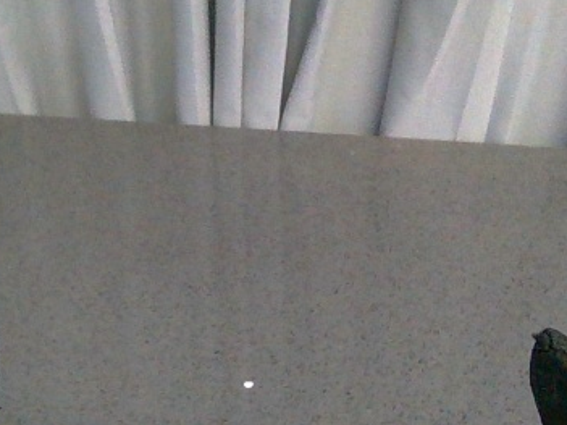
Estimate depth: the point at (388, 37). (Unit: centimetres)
Approximately 63.4 cm.

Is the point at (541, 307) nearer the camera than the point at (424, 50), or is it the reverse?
The point at (541, 307).

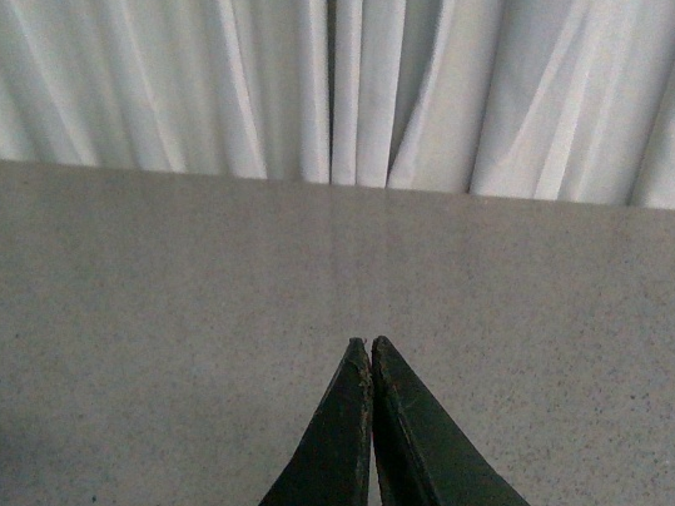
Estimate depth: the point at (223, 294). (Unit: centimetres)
Approximately 47.3 cm.

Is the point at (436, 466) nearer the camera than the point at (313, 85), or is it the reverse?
The point at (436, 466).

